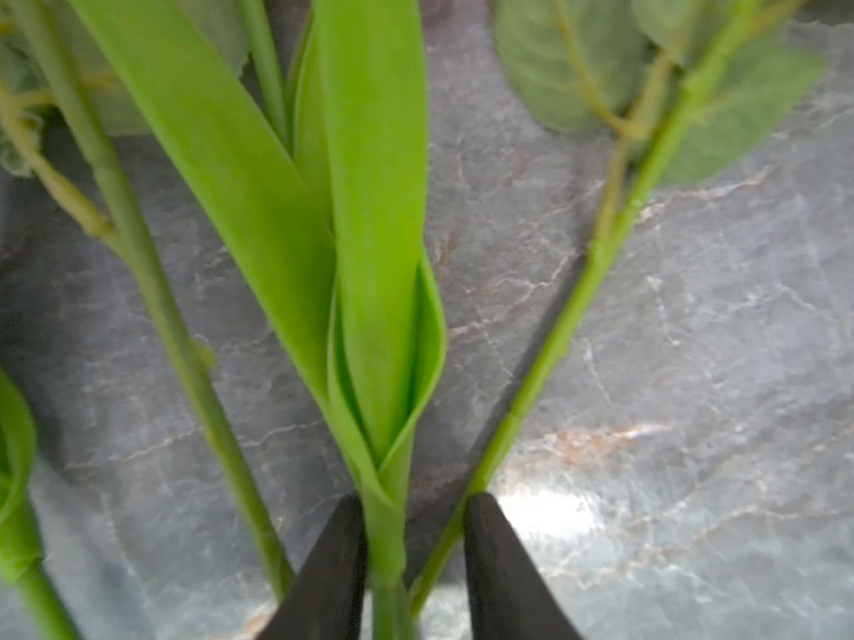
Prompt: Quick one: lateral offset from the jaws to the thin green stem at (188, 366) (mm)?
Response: 55 mm to the left

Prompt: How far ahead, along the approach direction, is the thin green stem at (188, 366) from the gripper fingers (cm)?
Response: ~1.3 cm

